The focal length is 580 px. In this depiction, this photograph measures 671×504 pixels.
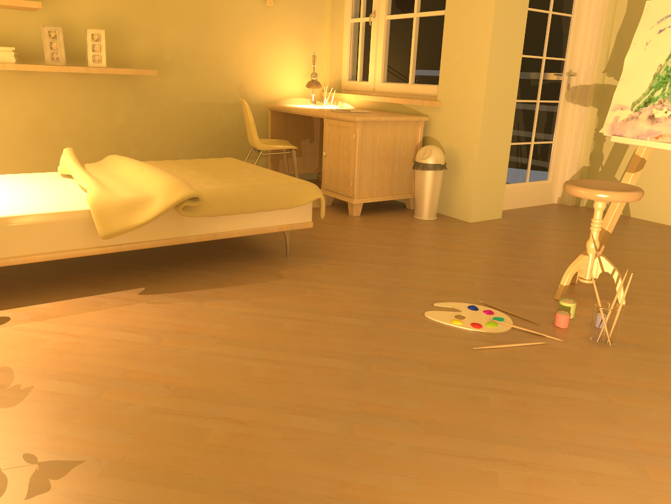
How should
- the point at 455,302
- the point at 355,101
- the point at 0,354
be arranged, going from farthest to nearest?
1. the point at 355,101
2. the point at 455,302
3. the point at 0,354

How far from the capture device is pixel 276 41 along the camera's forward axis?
518cm

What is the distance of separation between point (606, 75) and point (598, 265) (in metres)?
2.60

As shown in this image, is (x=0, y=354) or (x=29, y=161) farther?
(x=29, y=161)

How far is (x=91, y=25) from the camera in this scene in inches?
170

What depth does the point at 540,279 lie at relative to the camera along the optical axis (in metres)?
3.09

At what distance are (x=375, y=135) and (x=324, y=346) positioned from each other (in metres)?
2.40

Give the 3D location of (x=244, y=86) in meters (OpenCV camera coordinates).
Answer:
(-0.81, -1.45, 5.12)

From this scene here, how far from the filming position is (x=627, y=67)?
3.15 m

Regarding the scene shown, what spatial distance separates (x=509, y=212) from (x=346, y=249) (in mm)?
1790

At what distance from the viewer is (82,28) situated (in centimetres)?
429

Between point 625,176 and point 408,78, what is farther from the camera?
point 408,78

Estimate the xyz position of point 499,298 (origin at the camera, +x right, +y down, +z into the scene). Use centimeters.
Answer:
(79, 22, 279)

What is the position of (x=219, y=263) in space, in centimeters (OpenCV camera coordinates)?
(-62, 6, 312)

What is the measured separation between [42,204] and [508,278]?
7.54ft

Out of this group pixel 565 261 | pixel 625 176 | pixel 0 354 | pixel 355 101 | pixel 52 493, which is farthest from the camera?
pixel 355 101

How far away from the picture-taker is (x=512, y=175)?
15.5ft

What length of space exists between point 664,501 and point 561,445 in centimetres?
28

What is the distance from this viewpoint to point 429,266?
323 cm

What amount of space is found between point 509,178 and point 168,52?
2.93 metres

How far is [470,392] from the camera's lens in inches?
75.9

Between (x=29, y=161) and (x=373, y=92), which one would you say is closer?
(x=29, y=161)

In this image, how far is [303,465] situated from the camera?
1.53 meters
